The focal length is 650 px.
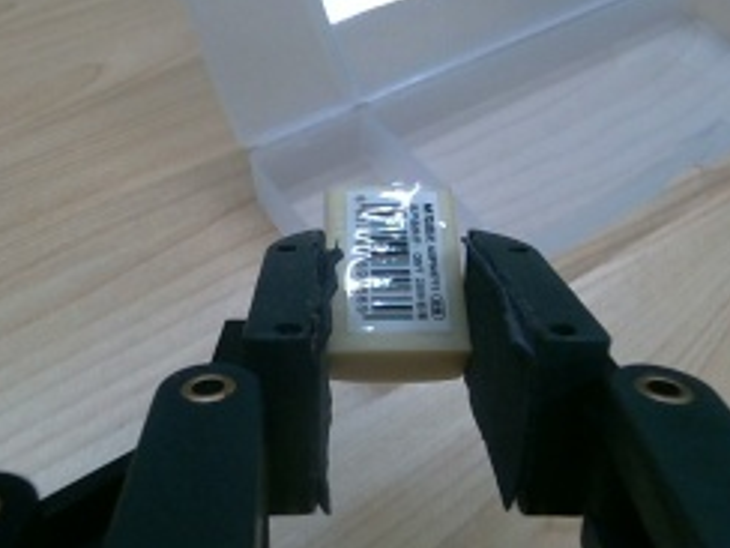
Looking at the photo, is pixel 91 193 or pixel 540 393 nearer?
pixel 540 393

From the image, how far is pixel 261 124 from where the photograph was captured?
0.645 feet

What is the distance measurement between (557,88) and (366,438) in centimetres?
16.0

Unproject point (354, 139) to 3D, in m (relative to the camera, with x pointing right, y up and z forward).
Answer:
(-0.004, 0.046, 0.218)

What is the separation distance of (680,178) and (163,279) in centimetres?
17.4

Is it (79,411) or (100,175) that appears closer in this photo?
(79,411)

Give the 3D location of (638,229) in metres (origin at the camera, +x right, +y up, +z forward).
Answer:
(0.087, 0.014, 0.210)

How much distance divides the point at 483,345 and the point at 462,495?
0.264 ft

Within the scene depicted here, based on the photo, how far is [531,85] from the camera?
9.91 inches

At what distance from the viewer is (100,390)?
0.168 m

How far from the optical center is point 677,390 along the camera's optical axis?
0.242ft

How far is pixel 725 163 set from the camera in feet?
0.756

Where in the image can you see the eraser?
[387, 282]

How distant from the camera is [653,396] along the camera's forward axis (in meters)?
0.072

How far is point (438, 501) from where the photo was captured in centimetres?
15.6

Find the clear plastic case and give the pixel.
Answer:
[537, 100]

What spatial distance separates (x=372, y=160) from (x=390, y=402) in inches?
3.43

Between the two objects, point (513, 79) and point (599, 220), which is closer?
point (599, 220)

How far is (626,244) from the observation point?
20.6cm
